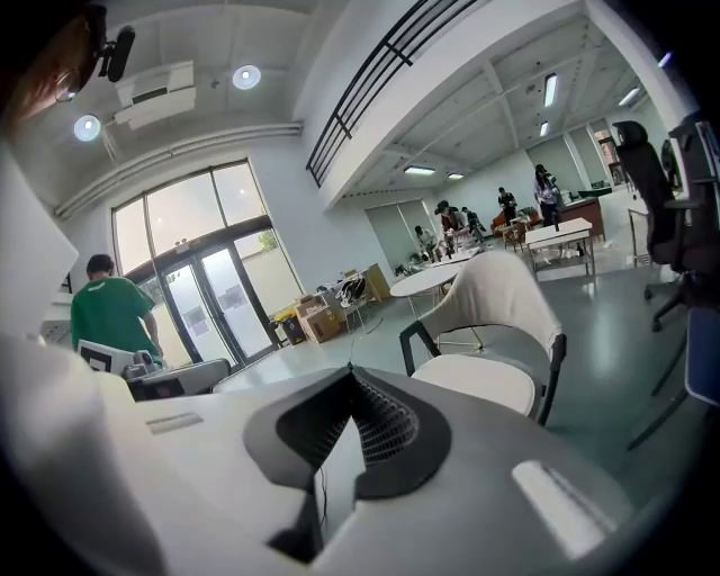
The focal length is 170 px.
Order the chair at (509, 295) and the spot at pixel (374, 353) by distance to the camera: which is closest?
the chair at (509, 295)
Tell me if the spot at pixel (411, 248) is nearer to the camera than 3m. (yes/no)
no
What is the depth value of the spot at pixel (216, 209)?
2.91m
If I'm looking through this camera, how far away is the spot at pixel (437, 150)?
3.12m
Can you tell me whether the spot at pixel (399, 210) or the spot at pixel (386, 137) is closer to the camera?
the spot at pixel (386, 137)
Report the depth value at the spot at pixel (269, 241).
3.45m
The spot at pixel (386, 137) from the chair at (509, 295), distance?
2.50m
